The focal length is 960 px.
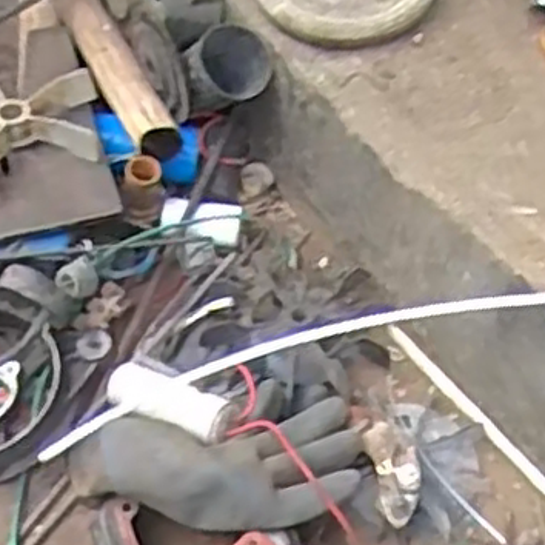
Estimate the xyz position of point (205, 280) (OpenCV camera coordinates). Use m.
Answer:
(-0.054, 0.007, 0.784)

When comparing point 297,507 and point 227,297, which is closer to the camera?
point 297,507

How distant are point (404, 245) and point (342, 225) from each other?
9.3 centimetres

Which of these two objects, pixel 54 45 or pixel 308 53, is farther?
pixel 54 45

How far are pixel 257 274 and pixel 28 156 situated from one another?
207 mm

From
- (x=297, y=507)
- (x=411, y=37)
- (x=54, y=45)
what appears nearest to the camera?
(x=297, y=507)

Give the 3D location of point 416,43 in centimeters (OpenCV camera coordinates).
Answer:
(11.3, -17.9, 75.1)

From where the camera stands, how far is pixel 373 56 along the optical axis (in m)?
0.75

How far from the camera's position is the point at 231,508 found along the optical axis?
0.60 meters

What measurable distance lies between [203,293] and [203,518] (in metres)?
0.22

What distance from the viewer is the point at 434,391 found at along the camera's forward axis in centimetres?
72.6

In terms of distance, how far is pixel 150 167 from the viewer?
2.602 feet

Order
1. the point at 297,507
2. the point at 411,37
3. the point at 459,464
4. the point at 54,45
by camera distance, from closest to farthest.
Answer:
the point at 297,507 → the point at 459,464 → the point at 411,37 → the point at 54,45

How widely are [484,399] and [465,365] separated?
0.096 feet

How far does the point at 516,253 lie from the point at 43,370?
365 mm

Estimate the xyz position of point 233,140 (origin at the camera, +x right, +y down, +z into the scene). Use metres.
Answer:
(-0.034, -0.116, 0.858)

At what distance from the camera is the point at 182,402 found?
65.0cm

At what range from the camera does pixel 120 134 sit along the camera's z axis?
84.8 centimetres

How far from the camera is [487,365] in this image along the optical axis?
68.1cm

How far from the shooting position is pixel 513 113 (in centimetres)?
68.4

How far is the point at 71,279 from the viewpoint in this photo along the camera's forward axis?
2.360ft

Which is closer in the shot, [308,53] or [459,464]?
[459,464]

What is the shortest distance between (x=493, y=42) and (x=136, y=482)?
424 mm
